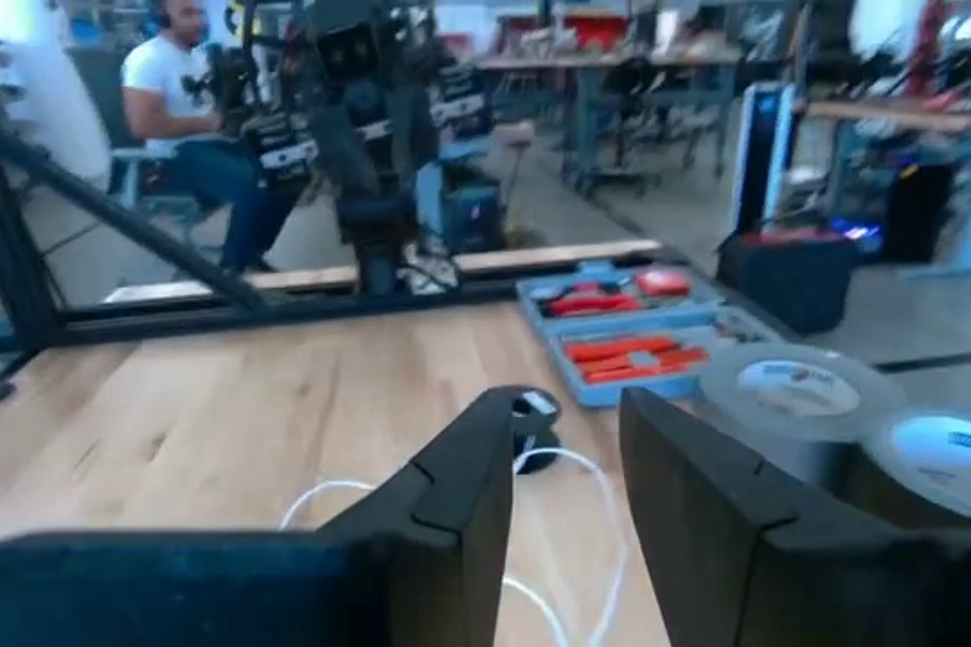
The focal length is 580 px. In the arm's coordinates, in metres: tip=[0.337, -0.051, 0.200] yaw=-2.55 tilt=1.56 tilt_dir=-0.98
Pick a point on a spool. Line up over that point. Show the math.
Spool: at (757, 403)
Spot straight below the gripper: below the picture
Error right in the picture ~ 0.150 m
Error up in the picture ~ 0.251 m
Picture right, in the arm's axes = (cos(yaw), sin(yaw)) = (cos(-2.55), sin(-2.55)) = (-0.830, -0.558)
Picture up, in the arm's axes = (-sin(yaw), cos(yaw)) = (0.558, -0.830)
Move = error right * picture right + error up * picture up = 0.150 * (-0.830, -0.558) + 0.251 * (0.558, -0.830) = (0.016, -0.292) m
Goal = tip + move = (0.337, -0.051) + (0.016, -0.292) = (0.353, -0.343) m
Length of the move = sqrt(0.016**2 + (-0.292)**2) = 0.292 m
Lined up before moving (within 0.02 m)? 0.292 >= 0.02, so no
